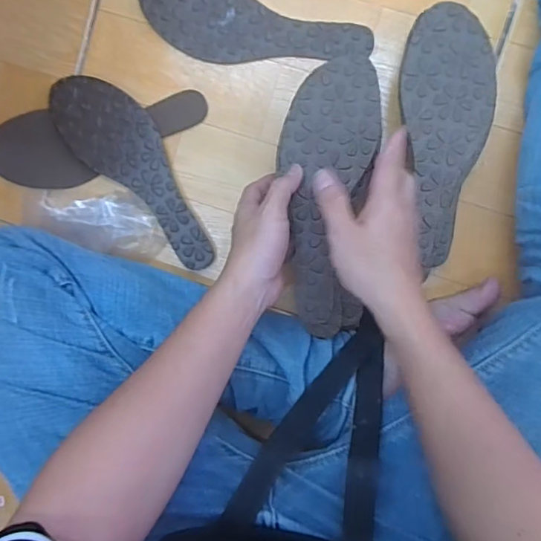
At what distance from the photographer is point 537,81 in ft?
1.569

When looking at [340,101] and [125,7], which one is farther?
[125,7]

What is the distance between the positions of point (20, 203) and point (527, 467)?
0.526 meters

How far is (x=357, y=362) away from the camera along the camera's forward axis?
0.480 m

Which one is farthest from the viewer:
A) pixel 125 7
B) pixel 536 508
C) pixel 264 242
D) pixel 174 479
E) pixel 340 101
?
pixel 125 7

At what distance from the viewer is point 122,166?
0.532 meters

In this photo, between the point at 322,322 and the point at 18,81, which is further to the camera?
the point at 18,81

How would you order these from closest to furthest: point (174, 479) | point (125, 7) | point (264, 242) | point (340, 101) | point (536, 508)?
point (536, 508)
point (174, 479)
point (264, 242)
point (340, 101)
point (125, 7)

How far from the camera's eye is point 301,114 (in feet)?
1.519

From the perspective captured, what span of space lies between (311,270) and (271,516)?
20.9 cm

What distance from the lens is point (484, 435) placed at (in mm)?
350

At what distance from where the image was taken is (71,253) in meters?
0.464

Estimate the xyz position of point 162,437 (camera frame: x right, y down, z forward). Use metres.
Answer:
(-0.075, 0.116, 0.360)

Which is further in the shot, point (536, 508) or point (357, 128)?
point (357, 128)

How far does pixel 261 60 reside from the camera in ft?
1.714

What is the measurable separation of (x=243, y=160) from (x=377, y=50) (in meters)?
0.171

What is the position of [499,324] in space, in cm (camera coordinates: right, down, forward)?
(19.2, 4.5, 43.4)

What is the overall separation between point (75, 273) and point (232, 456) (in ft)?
0.682

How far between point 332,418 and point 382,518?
0.094 meters

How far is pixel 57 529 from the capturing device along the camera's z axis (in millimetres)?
313

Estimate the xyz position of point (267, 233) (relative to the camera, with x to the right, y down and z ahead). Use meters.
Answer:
(-0.002, -0.030, 0.420)

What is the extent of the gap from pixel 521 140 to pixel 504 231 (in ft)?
0.291

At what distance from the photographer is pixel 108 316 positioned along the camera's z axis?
0.447m
